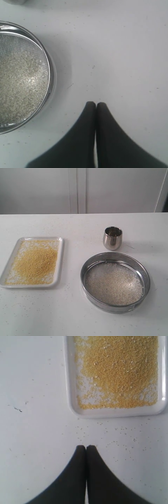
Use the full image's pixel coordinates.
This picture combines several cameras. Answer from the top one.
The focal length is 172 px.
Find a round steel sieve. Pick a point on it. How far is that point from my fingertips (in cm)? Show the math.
Where the fingertips would meet: pixel (96, 123), depth ~ 12.0 cm
Round steel sieve: pixel (52, 75), depth ~ 36.7 cm
Ahead = object depth - fingertip depth = 36.7 - 12.0 = 24.7 cm
Right of the fingertips ~ -9.6 cm
Down from the fingertips ~ -3.7 cm
Distance = sqrt(ahead**2 + right**2 + down**2) = sqrt(24.7**2 + (-9.6)**2 + (-3.7)**2) = 26.8 cm
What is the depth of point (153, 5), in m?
0.404
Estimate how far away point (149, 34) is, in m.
0.393
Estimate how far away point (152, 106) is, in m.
0.368
